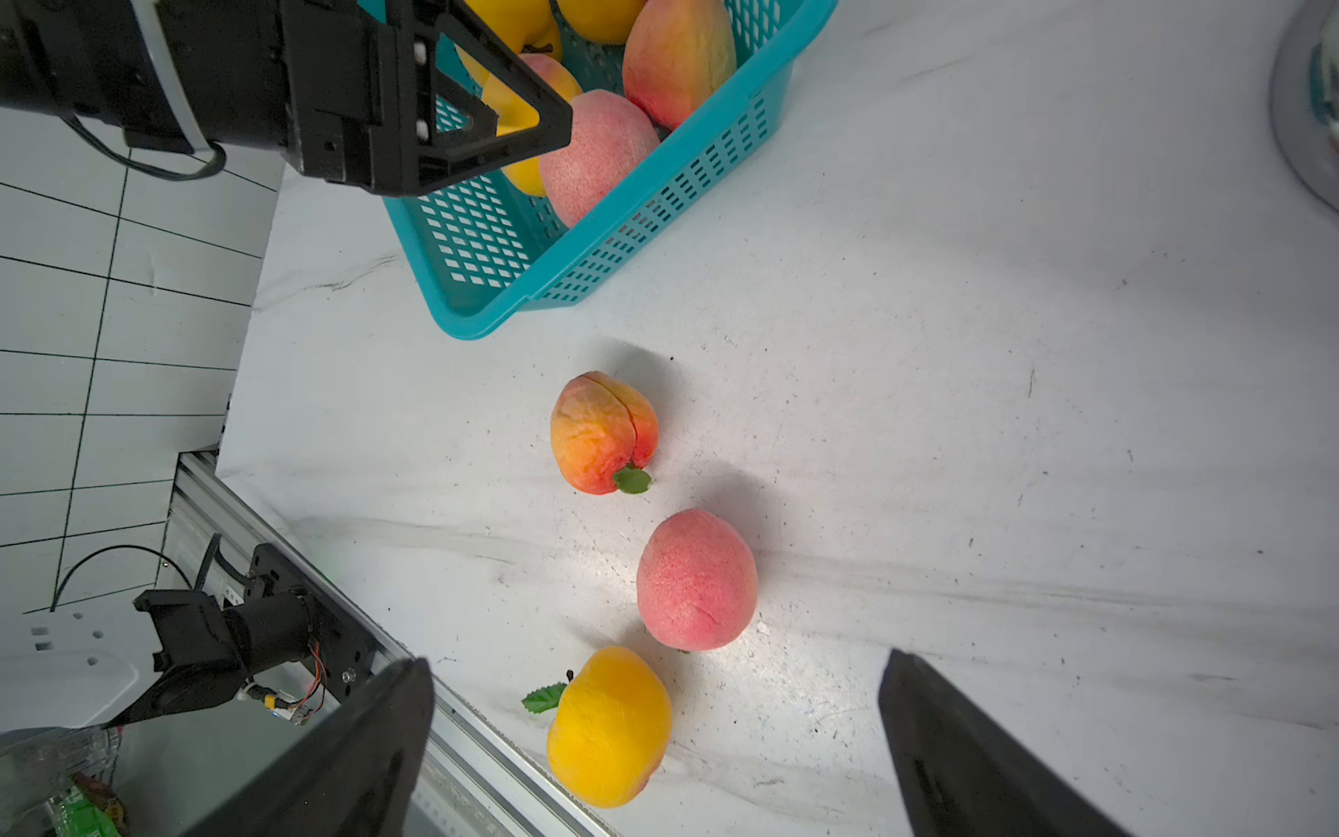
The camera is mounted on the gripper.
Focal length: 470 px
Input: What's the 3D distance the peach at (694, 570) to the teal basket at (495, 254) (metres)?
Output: 0.246
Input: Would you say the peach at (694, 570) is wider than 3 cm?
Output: Yes
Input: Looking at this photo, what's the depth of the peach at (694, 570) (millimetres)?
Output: 253
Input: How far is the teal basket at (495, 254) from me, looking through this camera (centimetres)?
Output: 33.7
